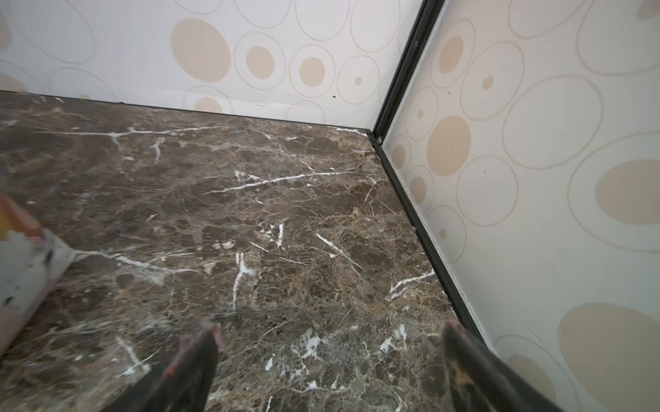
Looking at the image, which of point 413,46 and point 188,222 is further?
point 413,46

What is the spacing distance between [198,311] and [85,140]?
0.344 m

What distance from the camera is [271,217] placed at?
355mm

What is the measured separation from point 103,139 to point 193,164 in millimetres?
147

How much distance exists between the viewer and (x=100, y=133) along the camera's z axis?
0.386m

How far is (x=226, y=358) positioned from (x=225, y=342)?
0.046 ft

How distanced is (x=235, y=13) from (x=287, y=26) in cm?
9.3

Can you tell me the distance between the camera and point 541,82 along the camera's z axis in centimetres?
29.2

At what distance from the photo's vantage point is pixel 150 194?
33.3 cm

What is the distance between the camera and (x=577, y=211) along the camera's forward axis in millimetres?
260

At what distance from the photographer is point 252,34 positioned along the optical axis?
44.9cm

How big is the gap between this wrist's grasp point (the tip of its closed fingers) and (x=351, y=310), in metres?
0.214

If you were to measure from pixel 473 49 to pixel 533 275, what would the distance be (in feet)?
1.115

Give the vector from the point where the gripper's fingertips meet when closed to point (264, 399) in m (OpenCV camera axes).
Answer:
(-0.061, 0.124, 0.126)

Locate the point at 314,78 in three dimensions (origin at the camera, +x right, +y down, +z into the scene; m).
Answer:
(-0.036, -0.268, 0.526)

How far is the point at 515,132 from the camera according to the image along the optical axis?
0.321 metres

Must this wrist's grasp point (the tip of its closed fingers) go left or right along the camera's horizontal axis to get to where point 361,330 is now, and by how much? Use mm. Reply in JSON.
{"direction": "right", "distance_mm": 39}

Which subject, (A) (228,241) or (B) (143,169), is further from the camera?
(B) (143,169)

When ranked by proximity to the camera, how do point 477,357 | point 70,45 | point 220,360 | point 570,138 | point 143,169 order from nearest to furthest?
point 477,357, point 220,360, point 570,138, point 143,169, point 70,45

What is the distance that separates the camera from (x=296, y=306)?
28.0 cm

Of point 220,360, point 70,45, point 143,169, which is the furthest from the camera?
point 70,45

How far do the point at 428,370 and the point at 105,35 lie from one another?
0.705 meters

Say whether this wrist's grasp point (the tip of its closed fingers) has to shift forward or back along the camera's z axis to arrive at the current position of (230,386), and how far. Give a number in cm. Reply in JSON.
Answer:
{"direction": "forward", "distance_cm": 12.6}

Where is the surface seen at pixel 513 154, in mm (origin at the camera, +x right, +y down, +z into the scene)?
(258, -65, 324)

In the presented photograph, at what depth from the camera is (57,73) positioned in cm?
43.0

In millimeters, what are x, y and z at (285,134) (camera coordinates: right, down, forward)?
(-98, -143, 505)

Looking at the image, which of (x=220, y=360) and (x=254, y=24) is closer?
(x=220, y=360)
